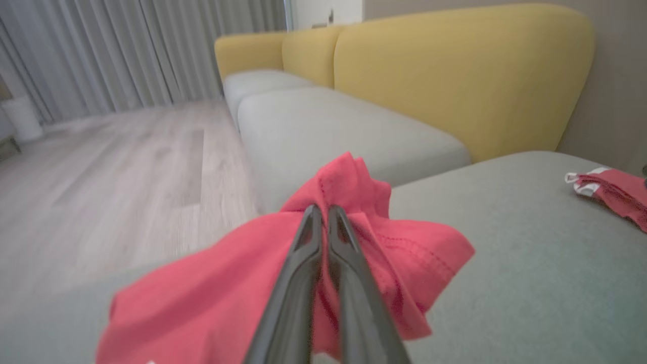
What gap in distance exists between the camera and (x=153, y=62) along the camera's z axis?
2720mm

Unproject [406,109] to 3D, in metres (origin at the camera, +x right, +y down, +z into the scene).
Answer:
(0.325, -0.332, 0.969)

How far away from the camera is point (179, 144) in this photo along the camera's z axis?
175.2cm

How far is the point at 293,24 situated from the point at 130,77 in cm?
194.5

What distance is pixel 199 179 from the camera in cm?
129.1

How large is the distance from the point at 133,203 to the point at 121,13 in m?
2.605

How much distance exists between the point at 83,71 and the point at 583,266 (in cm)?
389.8

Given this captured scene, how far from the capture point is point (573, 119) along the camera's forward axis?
2.364 feet

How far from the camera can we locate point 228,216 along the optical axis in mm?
1013

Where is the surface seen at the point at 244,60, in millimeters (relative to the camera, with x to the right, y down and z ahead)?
(-769, -1294, 2365)

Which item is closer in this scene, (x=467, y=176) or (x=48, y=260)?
(x=467, y=176)

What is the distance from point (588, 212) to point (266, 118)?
3.002 ft

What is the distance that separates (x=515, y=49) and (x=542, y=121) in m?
0.219

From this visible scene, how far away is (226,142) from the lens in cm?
173.7

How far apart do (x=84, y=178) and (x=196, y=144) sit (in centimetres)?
65.7

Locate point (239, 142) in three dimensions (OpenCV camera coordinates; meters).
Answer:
(-0.580, -0.352, 1.702)

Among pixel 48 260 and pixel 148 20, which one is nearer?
pixel 48 260

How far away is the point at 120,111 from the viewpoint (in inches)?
109.20

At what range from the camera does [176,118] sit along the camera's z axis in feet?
7.824

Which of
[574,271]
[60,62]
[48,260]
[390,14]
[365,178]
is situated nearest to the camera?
[365,178]

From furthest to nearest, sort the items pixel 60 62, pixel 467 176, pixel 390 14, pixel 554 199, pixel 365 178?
pixel 60 62, pixel 390 14, pixel 467 176, pixel 554 199, pixel 365 178

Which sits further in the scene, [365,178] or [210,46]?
[210,46]

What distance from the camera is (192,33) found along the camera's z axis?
8.984 ft
